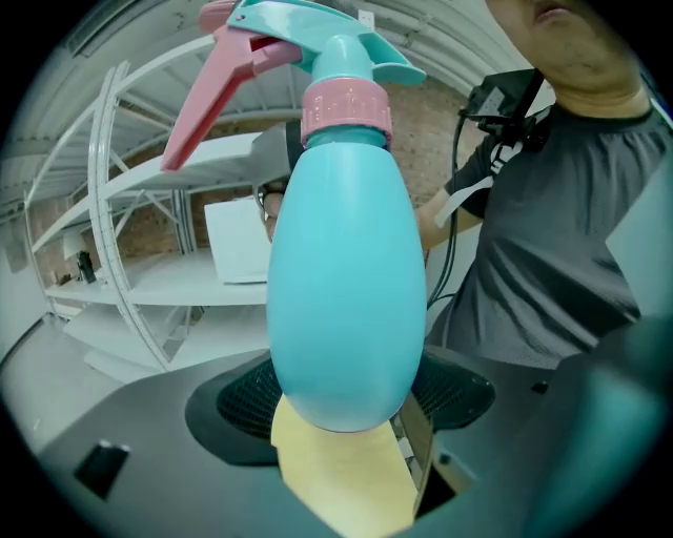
Question: What's the camera's distance to pixel column 330, row 269 in inches?
Answer: 1.7 inches.

Question: distance from camera to pixel column 364, row 315 in inches?
Answer: 1.8 inches.

Question: Tell me how far it is between pixel column 330, row 269 and pixel column 339, row 327. Answer in inches.
Answer: 0.7 inches.

